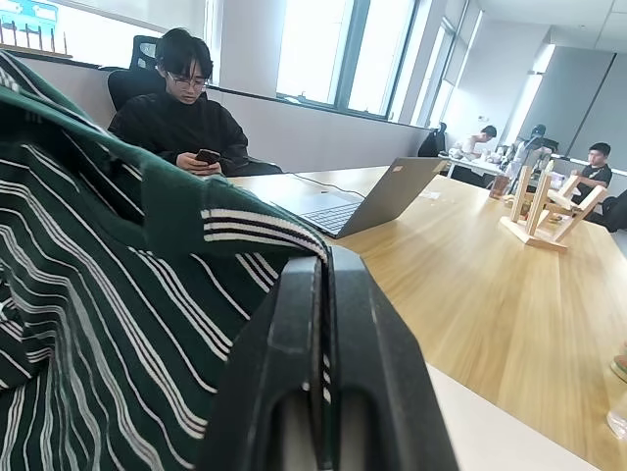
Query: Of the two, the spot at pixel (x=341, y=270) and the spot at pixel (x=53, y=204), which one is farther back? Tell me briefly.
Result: The spot at pixel (x=53, y=204) is further.
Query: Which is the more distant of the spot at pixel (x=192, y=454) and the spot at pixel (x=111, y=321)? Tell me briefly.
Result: That would be the spot at pixel (x=111, y=321).
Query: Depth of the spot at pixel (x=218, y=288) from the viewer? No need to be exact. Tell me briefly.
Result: Depth: 11 centimeters.
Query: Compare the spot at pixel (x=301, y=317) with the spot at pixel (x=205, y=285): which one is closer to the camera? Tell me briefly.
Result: That's the spot at pixel (x=301, y=317).
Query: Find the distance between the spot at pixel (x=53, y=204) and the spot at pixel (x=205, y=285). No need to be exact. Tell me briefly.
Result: Somewhere around 10 centimeters.
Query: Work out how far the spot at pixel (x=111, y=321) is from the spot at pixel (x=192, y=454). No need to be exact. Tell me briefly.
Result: My estimate is 7 centimeters.
